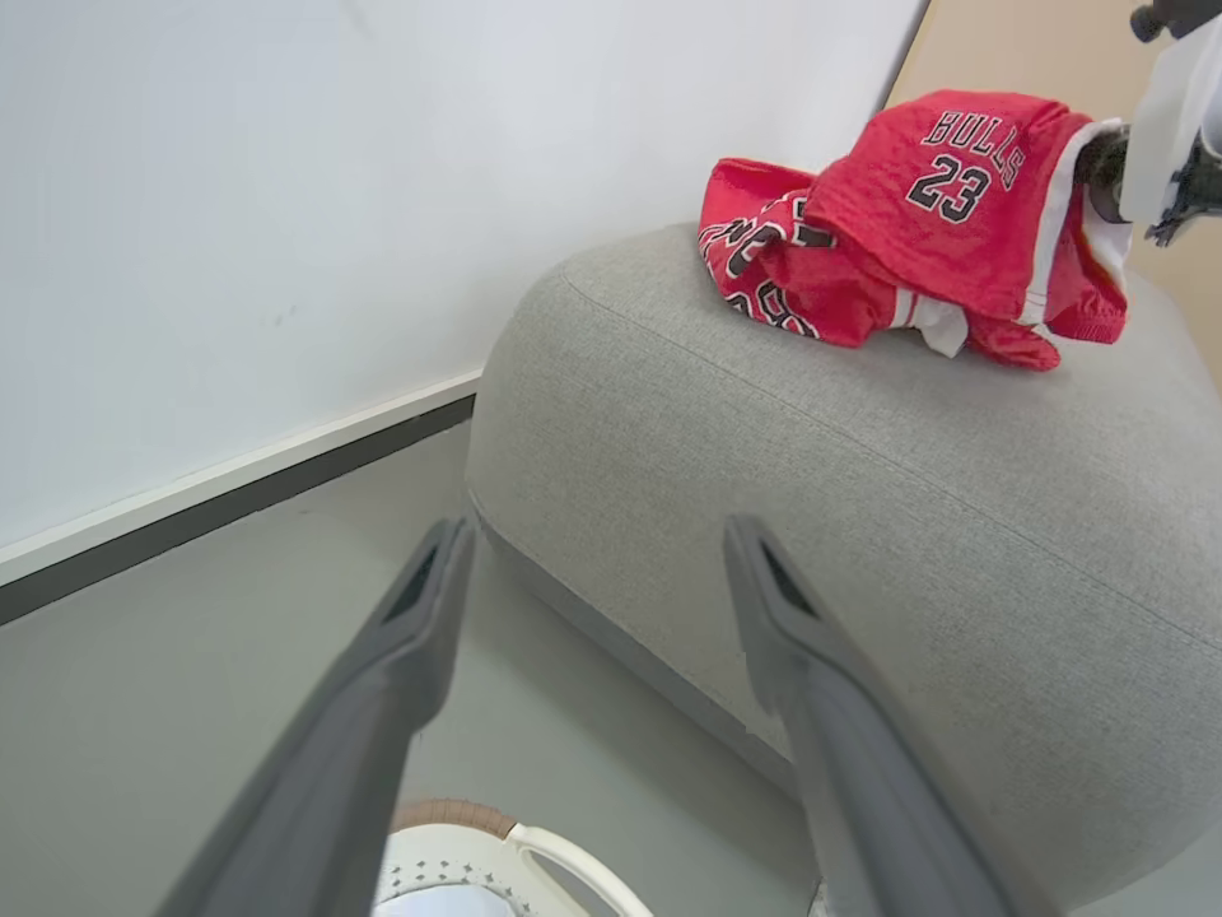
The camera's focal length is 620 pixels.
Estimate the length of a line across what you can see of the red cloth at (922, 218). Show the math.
Real size ~ 28.3 cm
Edge pixels: (707, 192), (1125, 244)
Size in the image = sqrt((1125 - 707)**2 + (244 - 192)**2) = 421 px
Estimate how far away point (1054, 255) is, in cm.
33.2
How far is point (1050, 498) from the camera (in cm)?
33.8
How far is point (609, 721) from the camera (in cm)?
55.1
